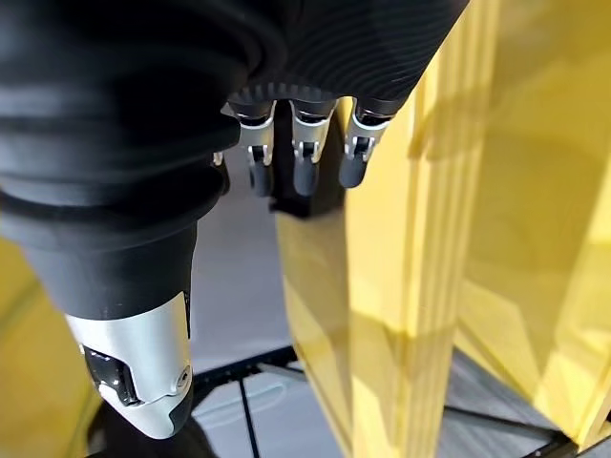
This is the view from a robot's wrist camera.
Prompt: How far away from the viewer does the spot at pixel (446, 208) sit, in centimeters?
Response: 17cm.

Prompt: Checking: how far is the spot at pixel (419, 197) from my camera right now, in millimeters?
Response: 168mm.

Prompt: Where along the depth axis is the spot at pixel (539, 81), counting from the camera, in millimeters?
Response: 296mm.

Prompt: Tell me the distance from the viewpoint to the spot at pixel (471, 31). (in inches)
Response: 5in.

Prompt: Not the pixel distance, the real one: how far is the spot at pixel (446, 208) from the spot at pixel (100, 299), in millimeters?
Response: 169mm.

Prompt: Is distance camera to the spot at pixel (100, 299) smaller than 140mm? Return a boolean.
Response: True

